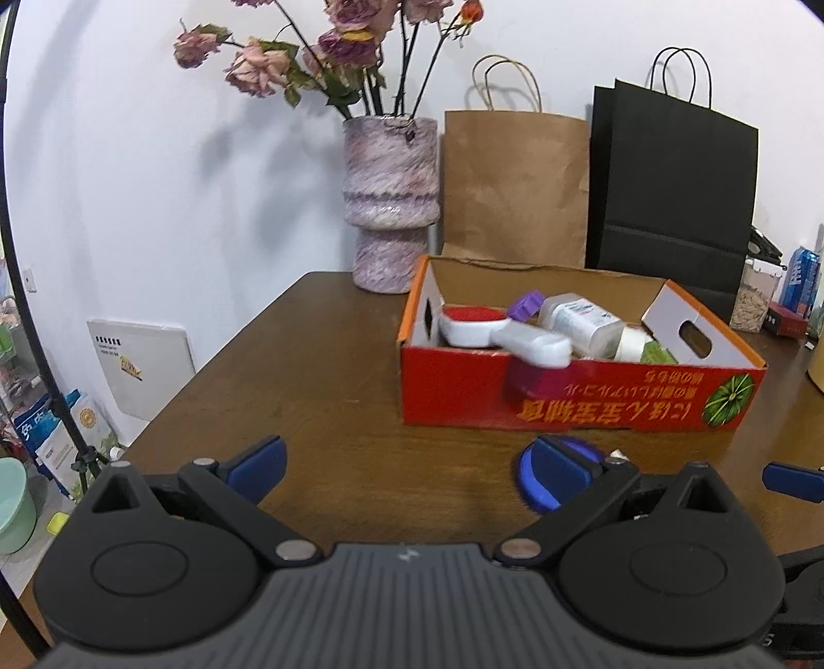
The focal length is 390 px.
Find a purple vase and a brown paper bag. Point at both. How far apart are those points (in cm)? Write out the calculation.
Purple vase: pixel (390, 184), depth ~ 43.4 cm
Brown paper bag: pixel (516, 170), depth ~ 46.0 cm
Difference in the image plane ~ 16.9 cm
Depth difference = 46.0 - 43.4 = 2.6 cm
Total distance = sqrt(difference in the image plane**2 + depth difference**2) = sqrt(16.9**2 + 2.6**2) = 17.1 cm
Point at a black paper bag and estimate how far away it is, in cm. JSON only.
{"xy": [673, 168], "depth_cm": 37.3}
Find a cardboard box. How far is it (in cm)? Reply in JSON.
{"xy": [447, 386], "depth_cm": 26.2}
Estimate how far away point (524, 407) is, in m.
0.27
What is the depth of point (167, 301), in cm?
73.0
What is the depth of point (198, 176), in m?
0.59
